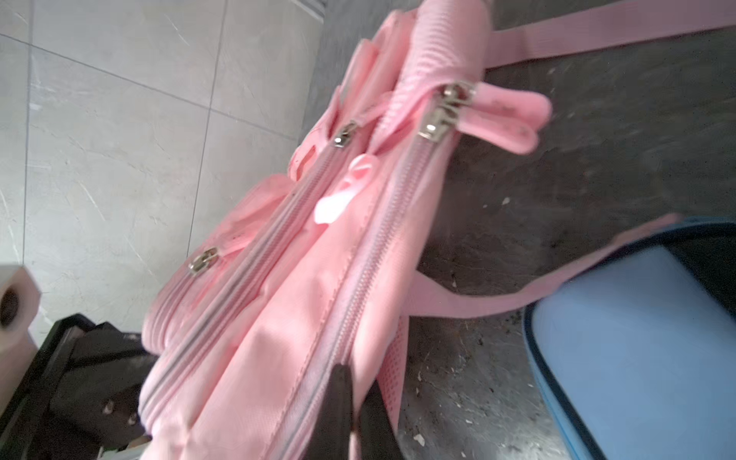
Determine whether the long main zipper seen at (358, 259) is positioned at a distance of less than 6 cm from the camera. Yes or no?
no
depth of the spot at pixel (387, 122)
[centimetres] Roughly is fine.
In this image, the depth of the spot at pixel (387, 122) is roughly 13 cm.
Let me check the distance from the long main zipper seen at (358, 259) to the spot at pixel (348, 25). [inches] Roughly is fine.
The estimated distance from the spot at pixel (348, 25) to the long main zipper seen at (358, 259) is 19 in.
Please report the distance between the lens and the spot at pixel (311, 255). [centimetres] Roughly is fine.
The spot at pixel (311, 255) appears at a camera distance of 11 cm.
